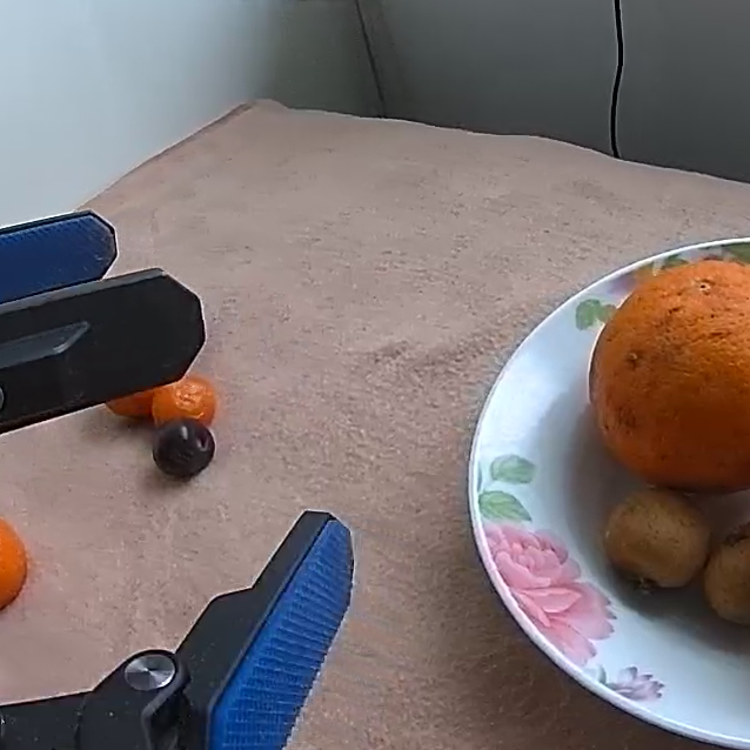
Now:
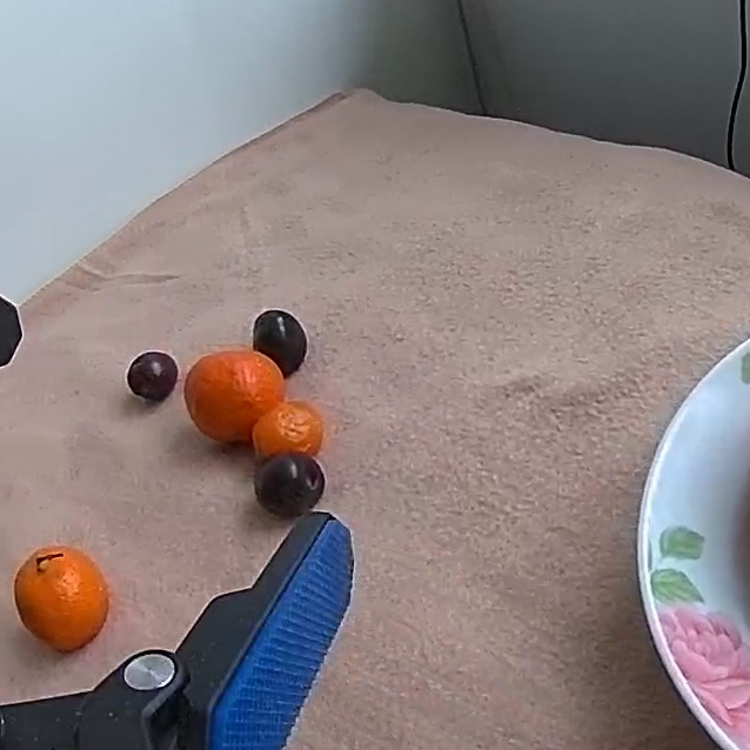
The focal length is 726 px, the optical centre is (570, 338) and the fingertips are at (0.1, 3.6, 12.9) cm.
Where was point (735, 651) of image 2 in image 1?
[560, 565]
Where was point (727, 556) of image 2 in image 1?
[557, 480]
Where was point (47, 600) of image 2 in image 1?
out of view
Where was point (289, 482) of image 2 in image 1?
[179, 444]
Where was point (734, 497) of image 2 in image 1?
[564, 428]
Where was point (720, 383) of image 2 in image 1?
[554, 330]
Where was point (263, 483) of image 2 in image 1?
[159, 448]
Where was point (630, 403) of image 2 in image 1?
[486, 360]
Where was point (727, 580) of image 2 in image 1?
[556, 502]
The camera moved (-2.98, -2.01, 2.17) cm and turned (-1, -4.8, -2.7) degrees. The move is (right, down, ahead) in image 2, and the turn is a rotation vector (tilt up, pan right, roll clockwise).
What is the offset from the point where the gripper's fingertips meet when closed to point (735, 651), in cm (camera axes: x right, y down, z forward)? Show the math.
In image 1: (560, 565)
Lens distortion: too large to triangulate
Depth ≈ 16.1 cm
Right of the camera ≈ 4.0 cm
Down from the camera ≈ 7.6 cm
From the fingertips = (right, down, depth) - fingertips = (4.0, 7.6, 16.1) - (0.1, 3.6, 12.9) = (3.9, 4.0, 3.2) cm
Would closing now pinch that exact spot? no
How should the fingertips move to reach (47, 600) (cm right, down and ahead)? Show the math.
In image 1: out of view, so can't triangulate
Depth ≈ 18.5 cm
Right of the camera ≈ -17.6 cm
Down from the camera ≈ 8.8 cm
From the fingertips = (right, down, depth) - fingertips = (-17.6, 8.8, 18.5) - (0.1, 3.6, 12.9) = (-17.7, 5.2, 5.6) cm
Would closing now pinch that exact spot? no
